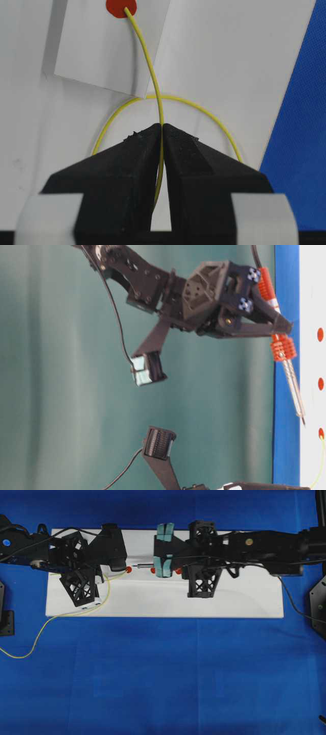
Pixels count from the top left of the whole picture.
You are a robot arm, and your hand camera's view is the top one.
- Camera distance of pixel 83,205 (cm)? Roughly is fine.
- 7 cm
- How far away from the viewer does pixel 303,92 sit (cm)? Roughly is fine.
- 22 cm
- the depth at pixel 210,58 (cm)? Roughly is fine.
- 21 cm
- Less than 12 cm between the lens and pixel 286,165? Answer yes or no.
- no
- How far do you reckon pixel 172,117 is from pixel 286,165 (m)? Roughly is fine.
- 0.09 m
